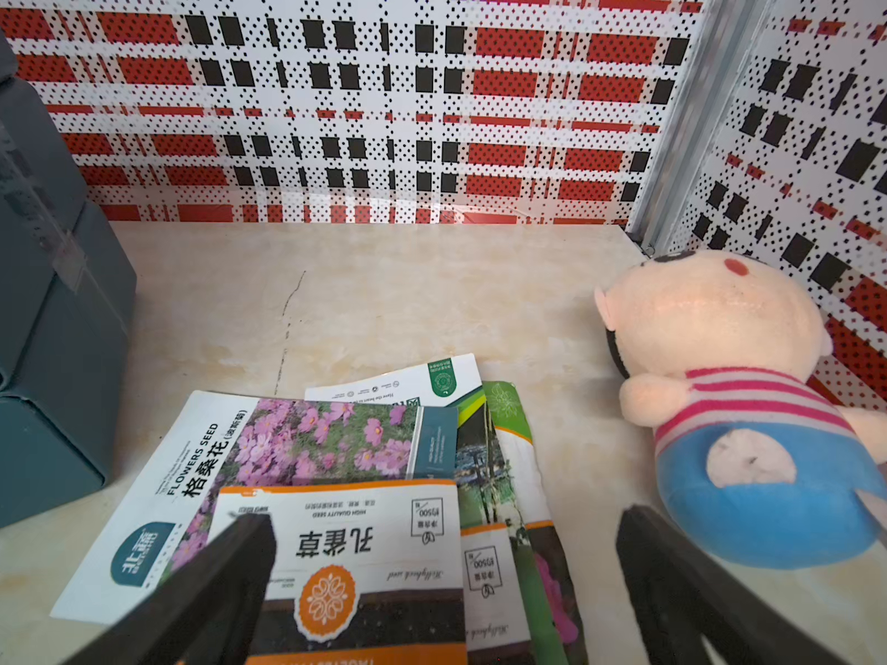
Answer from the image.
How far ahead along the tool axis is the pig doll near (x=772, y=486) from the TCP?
4.7 cm

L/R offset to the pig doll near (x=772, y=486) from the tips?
Right by 13.5 cm

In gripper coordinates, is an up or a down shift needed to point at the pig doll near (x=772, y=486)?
Down

